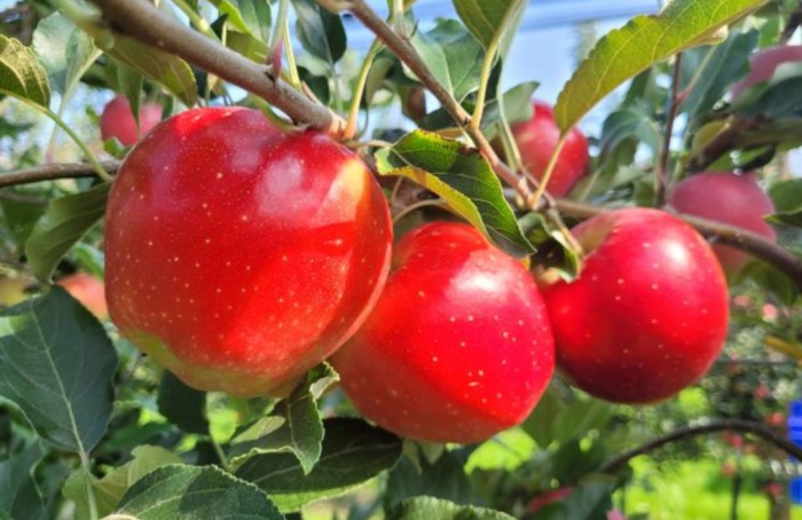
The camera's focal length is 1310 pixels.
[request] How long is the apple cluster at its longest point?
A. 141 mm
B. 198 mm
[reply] B
